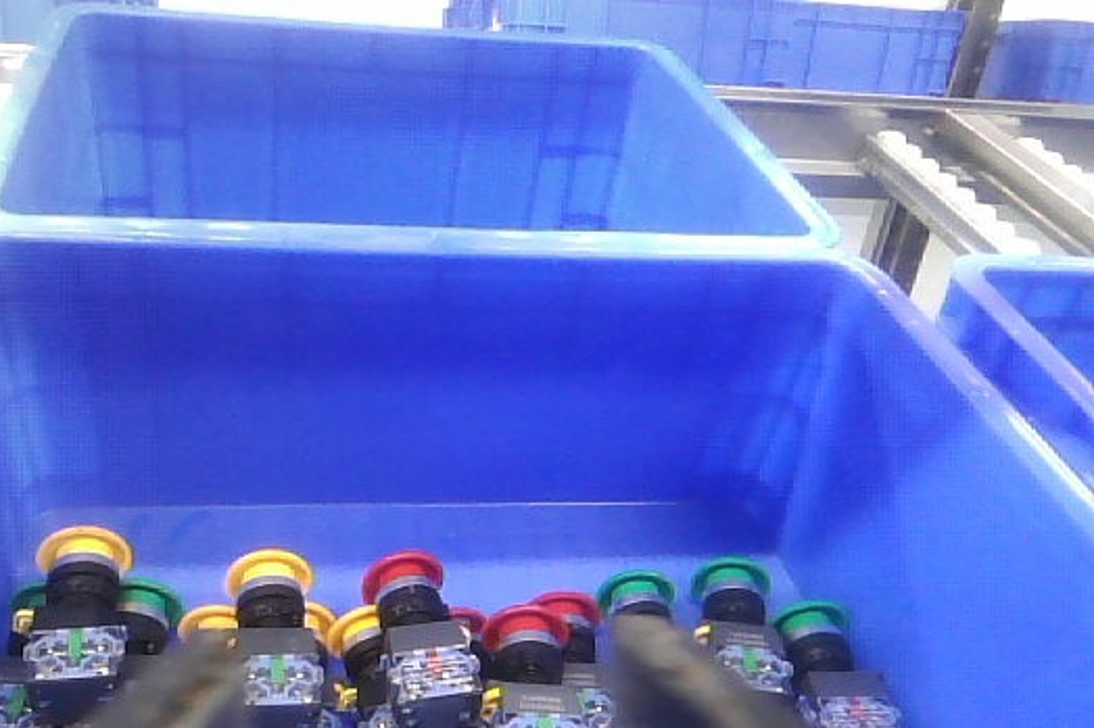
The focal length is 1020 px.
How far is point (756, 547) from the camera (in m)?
0.568
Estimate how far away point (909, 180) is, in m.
1.100
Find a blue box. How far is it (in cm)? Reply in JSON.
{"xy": [155, 115], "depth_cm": 73.5}
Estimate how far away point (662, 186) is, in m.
0.720
